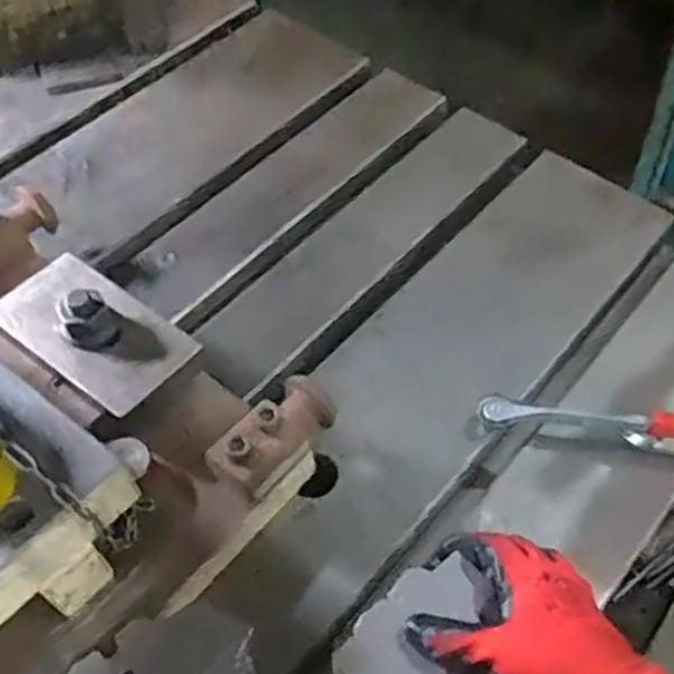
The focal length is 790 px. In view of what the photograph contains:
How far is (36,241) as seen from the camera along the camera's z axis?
76.5 cm

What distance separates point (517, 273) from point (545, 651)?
0.423 meters

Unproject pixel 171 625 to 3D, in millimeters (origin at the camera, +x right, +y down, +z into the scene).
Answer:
(-103, 180, 489)

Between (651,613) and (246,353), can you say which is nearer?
(246,353)

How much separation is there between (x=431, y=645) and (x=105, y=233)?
50.9cm

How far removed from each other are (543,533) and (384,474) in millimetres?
129

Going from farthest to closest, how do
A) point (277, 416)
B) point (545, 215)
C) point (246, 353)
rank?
point (545, 215)
point (246, 353)
point (277, 416)

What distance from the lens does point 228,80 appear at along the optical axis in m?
0.956

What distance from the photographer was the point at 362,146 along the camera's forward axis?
0.886 m

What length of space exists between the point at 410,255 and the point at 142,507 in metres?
0.358

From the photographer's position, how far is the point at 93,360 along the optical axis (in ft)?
1.951

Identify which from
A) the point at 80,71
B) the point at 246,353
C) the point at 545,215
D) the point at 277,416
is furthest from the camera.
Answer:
the point at 80,71

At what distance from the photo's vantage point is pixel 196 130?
2.949 ft

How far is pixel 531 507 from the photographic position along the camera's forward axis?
58.3 centimetres

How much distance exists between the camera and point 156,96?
941mm

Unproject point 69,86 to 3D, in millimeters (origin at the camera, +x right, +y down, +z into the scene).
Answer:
(-291, -273, 936)

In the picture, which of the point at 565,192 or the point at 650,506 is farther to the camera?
the point at 565,192

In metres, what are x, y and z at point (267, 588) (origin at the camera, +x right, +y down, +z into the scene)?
(-0.048, 0.176, 0.543)

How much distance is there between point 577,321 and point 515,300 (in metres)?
0.063

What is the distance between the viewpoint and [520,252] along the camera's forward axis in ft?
2.550

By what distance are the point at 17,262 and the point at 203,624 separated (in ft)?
1.231

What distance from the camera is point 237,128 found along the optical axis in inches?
35.25

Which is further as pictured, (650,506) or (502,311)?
(502,311)
